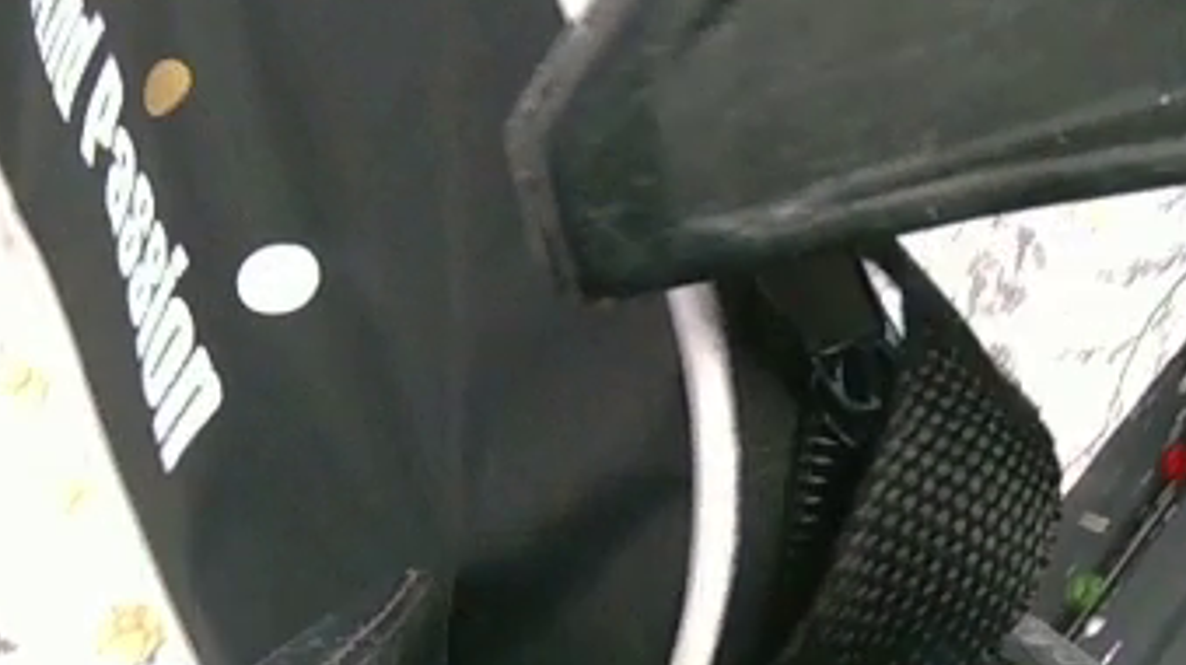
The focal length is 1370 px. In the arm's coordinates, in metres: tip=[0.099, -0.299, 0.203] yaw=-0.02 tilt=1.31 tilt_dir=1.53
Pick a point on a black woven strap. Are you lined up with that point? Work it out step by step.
Black woven strap: at (953, 512)
Spot straight below the gripper: (687, 613)
Error right in the picture ≈ 0.018 m
Error up in the picture ≈ -0.004 m
Picture right, in the arm's axes = (cos(yaw), sin(yaw)) = (cos(-0.02), sin(-0.02)) = (1.000, -0.020)
Picture up, in the arm's axes = (-sin(yaw), cos(yaw)) = (0.020, 1.000)
Move = error right × picture right + error up × picture up = 0.018 × (1.000, -0.020) + (-0.004) × (0.020, 1.000) = (0.018, -0.004) m
Target = tip + move = (0.099, -0.299) + (0.018, -0.004) = (0.117, -0.303) m
Length of the move = √(0.018² + (-0.004)²) = 0.018 m
Lined up (within 0.02 m)? 0.018 < 0.02, so yes
